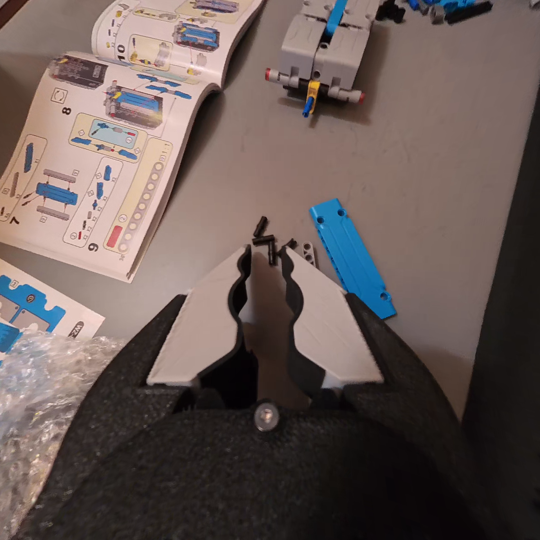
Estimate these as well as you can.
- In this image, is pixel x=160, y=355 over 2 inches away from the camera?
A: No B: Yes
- B
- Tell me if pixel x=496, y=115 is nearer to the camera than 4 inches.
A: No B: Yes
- A
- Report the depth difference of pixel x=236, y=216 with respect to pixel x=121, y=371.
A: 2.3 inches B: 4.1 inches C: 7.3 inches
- B
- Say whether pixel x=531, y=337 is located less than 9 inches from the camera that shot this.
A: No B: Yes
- B
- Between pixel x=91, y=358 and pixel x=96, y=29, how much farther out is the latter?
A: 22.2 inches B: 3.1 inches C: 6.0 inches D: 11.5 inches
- B
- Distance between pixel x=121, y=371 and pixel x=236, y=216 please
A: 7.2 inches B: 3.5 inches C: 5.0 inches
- C
